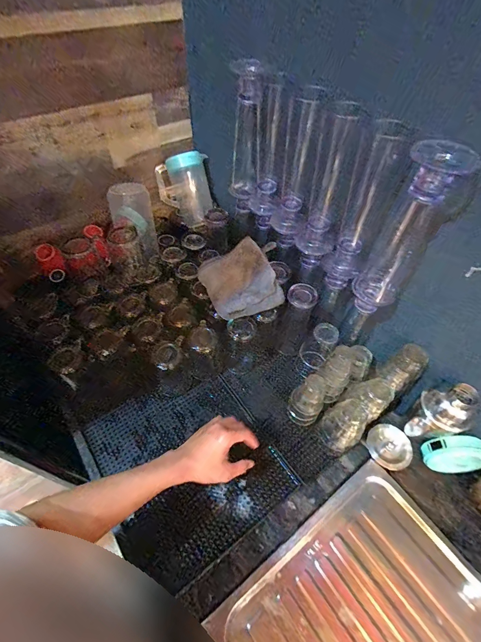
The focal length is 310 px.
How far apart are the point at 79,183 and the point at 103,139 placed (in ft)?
0.43

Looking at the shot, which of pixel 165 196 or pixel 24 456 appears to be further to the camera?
pixel 165 196

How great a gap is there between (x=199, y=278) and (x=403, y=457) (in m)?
0.56

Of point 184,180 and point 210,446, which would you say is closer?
point 210,446

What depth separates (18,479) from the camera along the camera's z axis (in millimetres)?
750

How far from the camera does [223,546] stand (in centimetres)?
52.4

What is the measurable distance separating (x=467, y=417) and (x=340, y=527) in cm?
29.0

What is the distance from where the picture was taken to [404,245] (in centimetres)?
47.7

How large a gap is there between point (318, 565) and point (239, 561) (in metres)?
0.13

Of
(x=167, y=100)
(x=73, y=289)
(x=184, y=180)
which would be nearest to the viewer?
(x=73, y=289)

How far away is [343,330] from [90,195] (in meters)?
0.76

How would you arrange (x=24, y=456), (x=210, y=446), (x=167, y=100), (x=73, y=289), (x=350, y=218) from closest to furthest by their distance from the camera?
(x=210, y=446)
(x=350, y=218)
(x=24, y=456)
(x=73, y=289)
(x=167, y=100)

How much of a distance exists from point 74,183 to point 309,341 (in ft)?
2.39

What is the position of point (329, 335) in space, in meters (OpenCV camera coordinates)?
(0.184, 0.029, 0.638)

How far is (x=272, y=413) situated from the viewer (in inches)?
26.09

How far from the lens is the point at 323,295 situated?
672mm

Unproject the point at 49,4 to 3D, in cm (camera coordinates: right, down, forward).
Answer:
(-35.2, -58.3, 57.2)

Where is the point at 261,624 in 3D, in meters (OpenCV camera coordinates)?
(0.032, 0.461, 0.471)

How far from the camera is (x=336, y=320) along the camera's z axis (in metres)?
0.68

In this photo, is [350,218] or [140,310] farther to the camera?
[140,310]

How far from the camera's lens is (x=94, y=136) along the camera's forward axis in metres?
0.76

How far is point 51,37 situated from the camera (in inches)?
23.28

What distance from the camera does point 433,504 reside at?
1.948 ft
